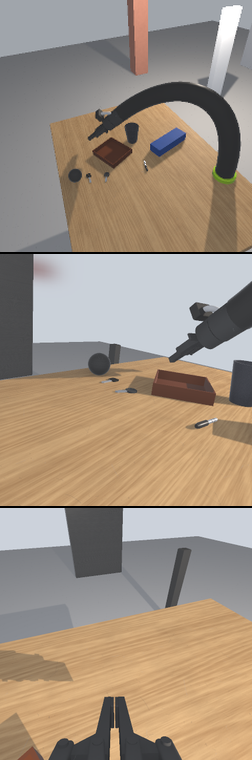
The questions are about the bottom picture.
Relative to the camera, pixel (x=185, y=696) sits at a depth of 19cm.
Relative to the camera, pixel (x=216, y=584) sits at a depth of 217cm.
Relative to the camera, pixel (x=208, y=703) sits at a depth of 19cm.
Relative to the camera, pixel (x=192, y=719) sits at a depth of 17cm.
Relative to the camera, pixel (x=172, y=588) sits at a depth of 128cm.
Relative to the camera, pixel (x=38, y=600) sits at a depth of 171cm.
